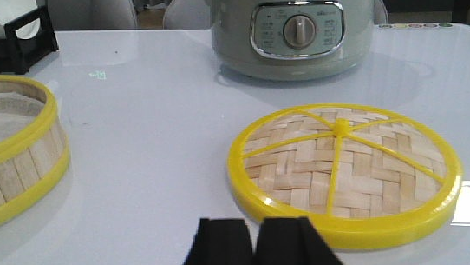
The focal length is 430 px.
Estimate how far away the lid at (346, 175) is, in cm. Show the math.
True size ≈ 20.5 cm
Endpoints: (228, 170), (460, 181)
Apparent size = √((460 - 228)² + (181 - 170)²) = 232 px
Distance from the camera = focal length · true size / apparent size = 430 · 20.5 / 232 = 38.0 cm
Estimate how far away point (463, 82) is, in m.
0.600
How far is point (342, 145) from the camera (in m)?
0.395
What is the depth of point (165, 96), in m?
0.592
